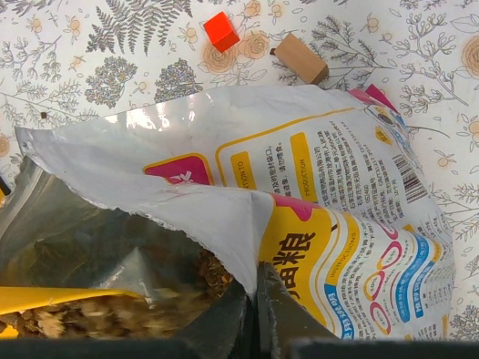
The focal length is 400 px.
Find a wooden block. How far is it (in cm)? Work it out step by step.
Location: (294, 54)
Edges: (281, 43), (322, 78)
Span in pixels = √((322 − 281)² + (78 − 43)²) = 54 px
Real span ≈ 5.4 cm
Depth = focal length × real span ÷ span in pixels = 400 × 5.4 ÷ 54 = 40.0 cm
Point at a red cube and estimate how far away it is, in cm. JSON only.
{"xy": [219, 29], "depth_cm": 40.0}
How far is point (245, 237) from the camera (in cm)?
13.6
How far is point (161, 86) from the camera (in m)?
0.45
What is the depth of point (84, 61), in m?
0.47
